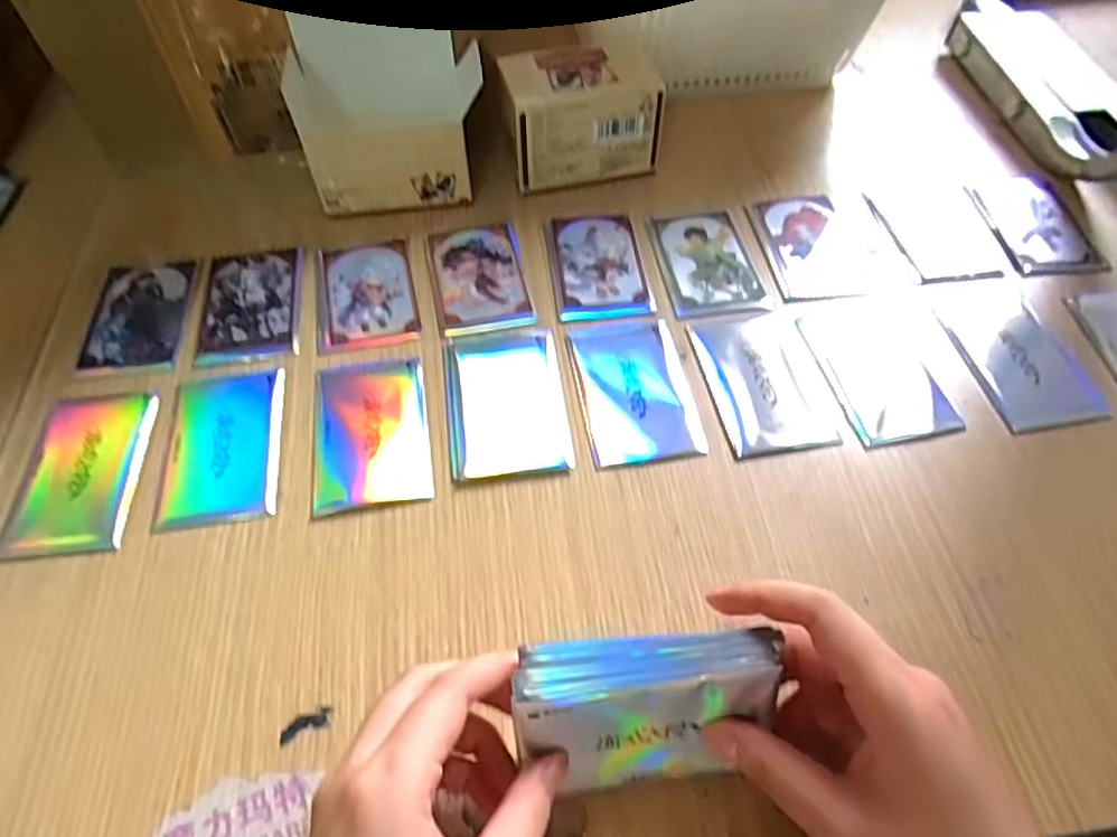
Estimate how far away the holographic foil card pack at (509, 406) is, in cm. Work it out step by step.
Edge pixels: (499, 333), (513, 475)
True size ≈ 7.9 cm
Size in pixels = √((513 − 499)² + (475 − 333)²) = 143 px
Focal length ≈ 710 px
Depth = focal length × true size / size in pixels = 710 × 7.9 / 143 = 39.2 cm
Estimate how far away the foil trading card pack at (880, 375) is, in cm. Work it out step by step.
Edge pixels: (840, 301), (913, 441)
True size ≈ 9.1 cm
Size in pixels = √((913 − 840)² + (441 − 301)²) = 158 px
Depth = focal length × true size / size in pixels = 710 × 9.1 / 158 = 40.9 cm
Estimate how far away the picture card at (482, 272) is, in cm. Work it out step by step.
Edge pixels: (473, 226), (489, 330)
True size ≈ 6.6 cm
Size in pixels = √((489 − 473)² + (330 − 226)²) = 105 px
Depth = focal length × true size / size in pixels = 710 × 6.6 / 105 = 44.6 cm
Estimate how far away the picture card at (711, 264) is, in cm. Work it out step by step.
Edge pixels: (695, 213), (722, 313)
True size ≈ 6.7 cm
Size in pixels = √((722 − 695)² + (313 − 213)²) = 104 px
Depth = focal length × true size / size in pixels = 710 × 6.7 / 104 = 45.7 cm
